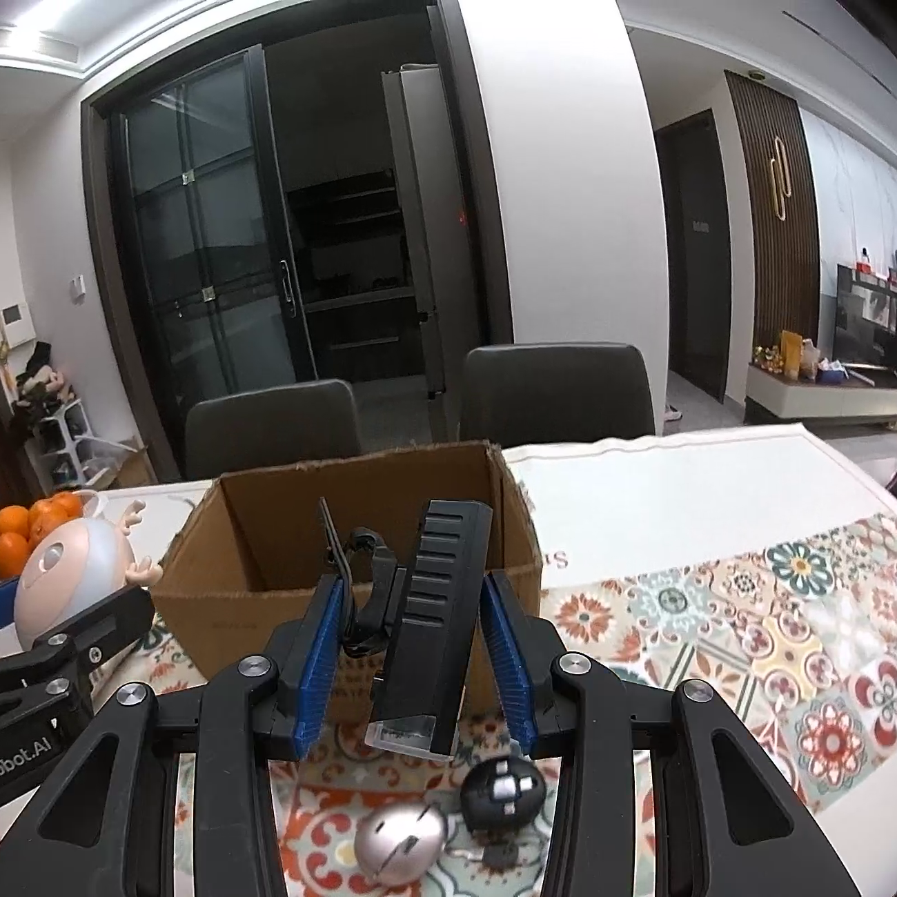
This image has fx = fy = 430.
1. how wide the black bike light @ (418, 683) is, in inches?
0.8 in
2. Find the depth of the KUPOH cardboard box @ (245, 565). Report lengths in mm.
354 mm
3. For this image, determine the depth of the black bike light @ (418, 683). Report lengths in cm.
9.2 cm
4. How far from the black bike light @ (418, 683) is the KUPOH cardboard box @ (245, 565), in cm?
30.3 cm
